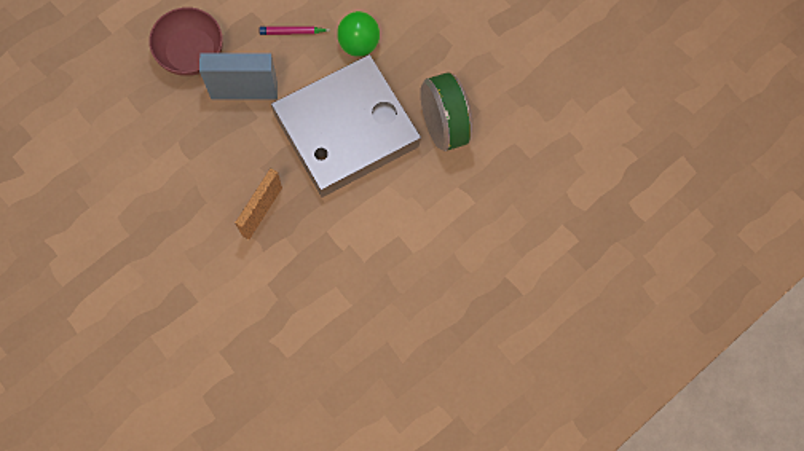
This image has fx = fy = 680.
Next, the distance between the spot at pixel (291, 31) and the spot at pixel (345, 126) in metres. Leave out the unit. 0.153
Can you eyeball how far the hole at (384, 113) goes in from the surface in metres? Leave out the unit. 0.009
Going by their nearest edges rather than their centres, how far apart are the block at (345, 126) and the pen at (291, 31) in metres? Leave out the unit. 0.063
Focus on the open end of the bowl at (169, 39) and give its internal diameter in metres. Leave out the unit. 0.083
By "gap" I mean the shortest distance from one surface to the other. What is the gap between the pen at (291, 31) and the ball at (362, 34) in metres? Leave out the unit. 0.019
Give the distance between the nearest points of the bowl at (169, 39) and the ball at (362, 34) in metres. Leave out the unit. 0.137
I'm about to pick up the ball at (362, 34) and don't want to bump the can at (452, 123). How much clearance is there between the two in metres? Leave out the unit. 0.079
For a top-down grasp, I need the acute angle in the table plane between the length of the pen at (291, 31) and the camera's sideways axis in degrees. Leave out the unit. 2
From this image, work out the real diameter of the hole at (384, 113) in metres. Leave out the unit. 0.029
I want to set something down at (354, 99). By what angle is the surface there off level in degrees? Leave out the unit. 0
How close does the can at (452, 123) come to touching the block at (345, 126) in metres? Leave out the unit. 0.017
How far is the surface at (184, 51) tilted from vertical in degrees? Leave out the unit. 90
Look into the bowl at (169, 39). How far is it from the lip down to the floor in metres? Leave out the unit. 0.023
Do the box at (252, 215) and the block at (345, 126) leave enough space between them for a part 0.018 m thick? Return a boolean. True
